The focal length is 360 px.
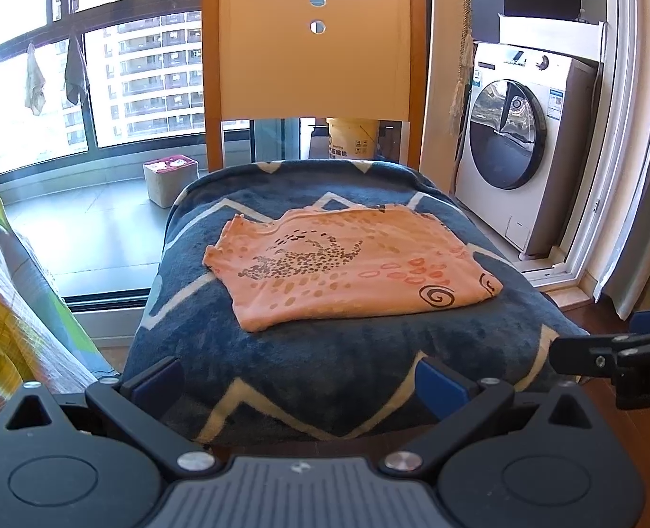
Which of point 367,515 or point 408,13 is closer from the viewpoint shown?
point 367,515

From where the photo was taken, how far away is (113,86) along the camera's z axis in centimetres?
169.8

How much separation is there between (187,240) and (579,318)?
1.240 metres

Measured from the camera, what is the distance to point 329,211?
0.467m

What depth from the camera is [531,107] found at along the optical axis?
1105mm

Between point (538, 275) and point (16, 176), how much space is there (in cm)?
307.3

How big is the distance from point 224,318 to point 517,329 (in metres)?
0.280

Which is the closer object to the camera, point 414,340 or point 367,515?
point 367,515

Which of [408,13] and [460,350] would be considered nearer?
[460,350]

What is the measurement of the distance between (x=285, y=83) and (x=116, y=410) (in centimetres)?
50.4

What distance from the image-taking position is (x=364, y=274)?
0.339m

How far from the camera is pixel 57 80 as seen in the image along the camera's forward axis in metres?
1.455

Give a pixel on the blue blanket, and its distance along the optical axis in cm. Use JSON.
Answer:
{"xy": [331, 360], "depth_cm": 27.5}

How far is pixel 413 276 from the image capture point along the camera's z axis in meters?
0.344

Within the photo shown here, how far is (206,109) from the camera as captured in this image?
1.429ft

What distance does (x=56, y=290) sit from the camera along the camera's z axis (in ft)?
1.544

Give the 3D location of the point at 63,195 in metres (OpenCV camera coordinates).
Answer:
(-1.754, -0.488, 1.884)

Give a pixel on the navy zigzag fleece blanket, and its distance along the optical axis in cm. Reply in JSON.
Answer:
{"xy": [307, 365], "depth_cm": 27.0}

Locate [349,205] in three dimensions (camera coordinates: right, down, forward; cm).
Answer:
(3.5, -8.1, 48.6)

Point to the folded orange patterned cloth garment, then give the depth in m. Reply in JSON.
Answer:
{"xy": [345, 266], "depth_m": 0.350}
